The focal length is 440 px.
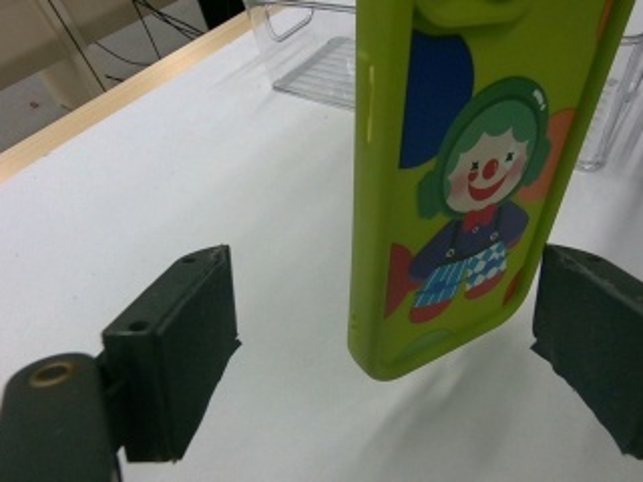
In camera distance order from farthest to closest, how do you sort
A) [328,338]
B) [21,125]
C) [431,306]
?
1. [21,125]
2. [328,338]
3. [431,306]

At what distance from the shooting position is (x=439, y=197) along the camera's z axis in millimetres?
116

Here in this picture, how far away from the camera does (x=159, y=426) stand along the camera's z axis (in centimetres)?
7.0

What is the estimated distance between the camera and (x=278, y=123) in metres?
0.333

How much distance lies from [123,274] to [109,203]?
0.233 ft

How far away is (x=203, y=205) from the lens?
0.284m

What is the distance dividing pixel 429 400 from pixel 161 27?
6.980ft

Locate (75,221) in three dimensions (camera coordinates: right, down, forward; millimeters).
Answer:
(-161, -13, 297)

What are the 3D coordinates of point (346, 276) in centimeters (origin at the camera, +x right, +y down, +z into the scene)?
(1.3, 1.8, 22.5)

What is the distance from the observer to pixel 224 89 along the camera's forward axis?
0.383 m

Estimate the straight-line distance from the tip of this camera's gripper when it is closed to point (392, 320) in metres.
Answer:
0.027

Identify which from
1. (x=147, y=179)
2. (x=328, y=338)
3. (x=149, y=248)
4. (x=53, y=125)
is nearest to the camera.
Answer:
(x=328, y=338)

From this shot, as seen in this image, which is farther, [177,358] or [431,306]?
[431,306]

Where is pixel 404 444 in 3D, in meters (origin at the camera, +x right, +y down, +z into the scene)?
(0.032, 0.079, 0.165)

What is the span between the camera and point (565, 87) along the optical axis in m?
0.118

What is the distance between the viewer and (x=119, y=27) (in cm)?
155.7

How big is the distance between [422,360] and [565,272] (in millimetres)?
77

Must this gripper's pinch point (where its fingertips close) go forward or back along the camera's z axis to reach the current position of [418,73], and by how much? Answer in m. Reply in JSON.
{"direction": "back", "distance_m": 0.019}

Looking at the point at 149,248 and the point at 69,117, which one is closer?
the point at 149,248

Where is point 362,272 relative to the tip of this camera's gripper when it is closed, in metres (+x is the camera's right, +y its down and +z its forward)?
(-0.006, 0.001, 0.008)

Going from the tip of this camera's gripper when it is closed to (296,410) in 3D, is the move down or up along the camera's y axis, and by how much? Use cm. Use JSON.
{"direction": "down", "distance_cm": 6.3}

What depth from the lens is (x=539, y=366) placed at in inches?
6.84

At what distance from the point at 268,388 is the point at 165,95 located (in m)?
0.304

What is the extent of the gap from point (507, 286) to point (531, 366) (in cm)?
4.4

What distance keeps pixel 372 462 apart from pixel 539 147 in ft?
0.416

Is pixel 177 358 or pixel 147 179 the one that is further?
pixel 147 179

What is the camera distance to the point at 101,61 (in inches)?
61.79
